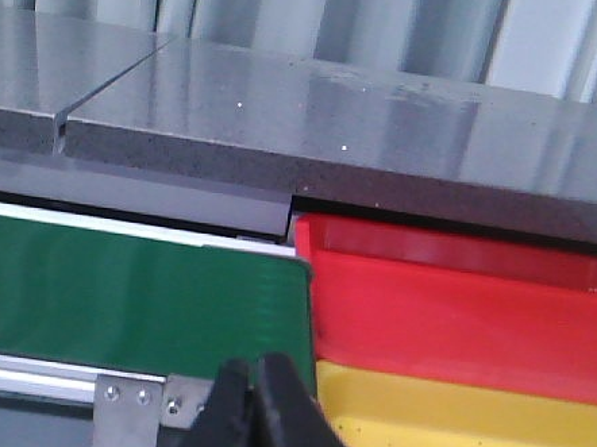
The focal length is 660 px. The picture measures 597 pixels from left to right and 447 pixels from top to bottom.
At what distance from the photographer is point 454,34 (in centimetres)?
120.8

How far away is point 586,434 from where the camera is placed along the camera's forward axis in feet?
1.418

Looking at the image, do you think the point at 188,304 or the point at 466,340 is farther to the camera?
the point at 466,340

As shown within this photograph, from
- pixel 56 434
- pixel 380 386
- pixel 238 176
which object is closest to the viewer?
pixel 56 434

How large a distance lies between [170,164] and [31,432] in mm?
306

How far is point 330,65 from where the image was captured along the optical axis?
1122 mm

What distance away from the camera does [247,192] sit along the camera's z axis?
2.086ft

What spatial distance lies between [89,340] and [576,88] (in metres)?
1.089

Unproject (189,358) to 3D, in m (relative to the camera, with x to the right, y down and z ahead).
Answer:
(-0.056, 0.069, 0.339)

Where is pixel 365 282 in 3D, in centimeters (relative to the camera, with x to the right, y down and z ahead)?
(5.9, 5.3, 59.9)

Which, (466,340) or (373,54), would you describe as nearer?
(466,340)

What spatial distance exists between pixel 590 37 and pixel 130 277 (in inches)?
40.65

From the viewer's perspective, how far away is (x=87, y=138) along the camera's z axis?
605 mm

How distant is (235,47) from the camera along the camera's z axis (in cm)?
114.7

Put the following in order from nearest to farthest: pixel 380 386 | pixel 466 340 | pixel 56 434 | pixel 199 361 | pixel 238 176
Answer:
pixel 199 361
pixel 56 434
pixel 380 386
pixel 466 340
pixel 238 176

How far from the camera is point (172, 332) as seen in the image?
35.8cm

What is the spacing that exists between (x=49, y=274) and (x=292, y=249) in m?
0.293

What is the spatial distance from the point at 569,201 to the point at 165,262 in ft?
1.254

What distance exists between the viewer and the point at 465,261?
0.651 meters

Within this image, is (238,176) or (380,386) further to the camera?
(238,176)

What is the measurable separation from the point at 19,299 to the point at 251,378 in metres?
0.295

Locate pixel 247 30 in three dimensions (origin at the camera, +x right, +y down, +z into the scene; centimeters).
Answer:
(-9.3, -35.2, 121.4)

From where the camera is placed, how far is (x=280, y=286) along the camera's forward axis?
0.428 meters
